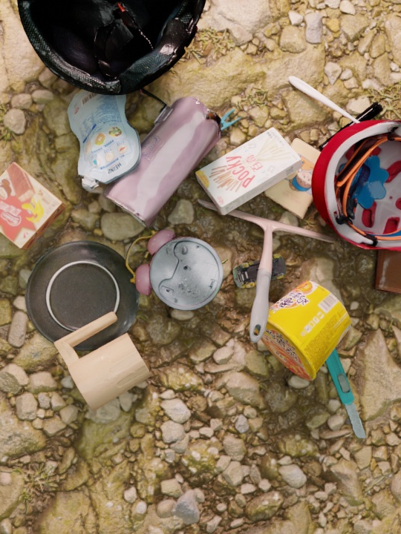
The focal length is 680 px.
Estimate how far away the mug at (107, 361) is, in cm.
106.6
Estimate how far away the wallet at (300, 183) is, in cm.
115.6
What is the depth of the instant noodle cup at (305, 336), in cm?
110.6
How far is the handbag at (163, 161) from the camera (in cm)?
104.7
